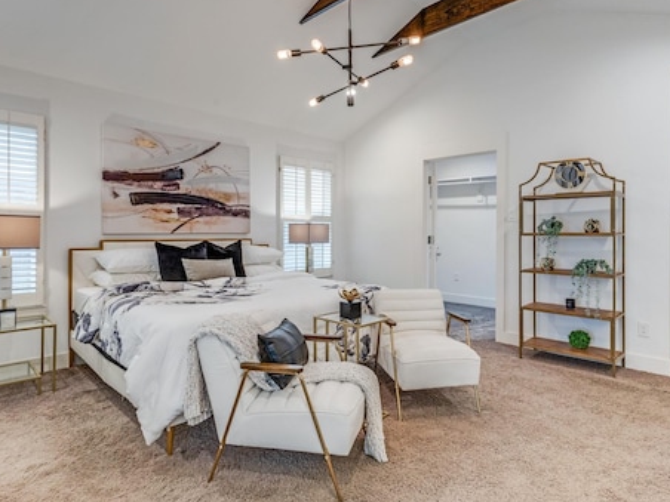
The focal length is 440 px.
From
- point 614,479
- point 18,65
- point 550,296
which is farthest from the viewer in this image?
point 550,296

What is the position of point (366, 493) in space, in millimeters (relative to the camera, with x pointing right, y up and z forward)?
(162, -1194, 2209)

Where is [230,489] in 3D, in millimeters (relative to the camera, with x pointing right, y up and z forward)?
(-520, -1199, 2294)

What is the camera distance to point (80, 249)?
429cm

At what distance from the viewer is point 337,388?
2.42 metres

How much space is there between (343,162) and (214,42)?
2.88 m

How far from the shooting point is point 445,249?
7741 millimetres

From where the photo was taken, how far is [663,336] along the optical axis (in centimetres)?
385

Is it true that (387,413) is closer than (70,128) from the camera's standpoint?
Yes

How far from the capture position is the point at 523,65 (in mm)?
4628

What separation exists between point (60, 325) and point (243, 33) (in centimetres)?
323

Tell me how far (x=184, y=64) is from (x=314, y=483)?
392 centimetres

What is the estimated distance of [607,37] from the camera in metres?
4.02

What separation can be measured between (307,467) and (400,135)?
4540mm

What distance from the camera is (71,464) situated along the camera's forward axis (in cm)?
258

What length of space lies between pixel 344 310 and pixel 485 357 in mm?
1945

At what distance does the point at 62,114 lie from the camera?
13.6ft

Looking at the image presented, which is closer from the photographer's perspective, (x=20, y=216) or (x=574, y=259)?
(x=20, y=216)

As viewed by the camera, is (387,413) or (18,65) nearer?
(387,413)

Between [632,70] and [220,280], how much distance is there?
431cm

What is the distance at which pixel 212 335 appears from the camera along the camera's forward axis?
2383 mm

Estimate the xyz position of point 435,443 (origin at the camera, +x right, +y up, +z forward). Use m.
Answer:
(0.61, -1.16, 2.67)

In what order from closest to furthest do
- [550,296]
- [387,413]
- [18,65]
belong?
[387,413]
[18,65]
[550,296]
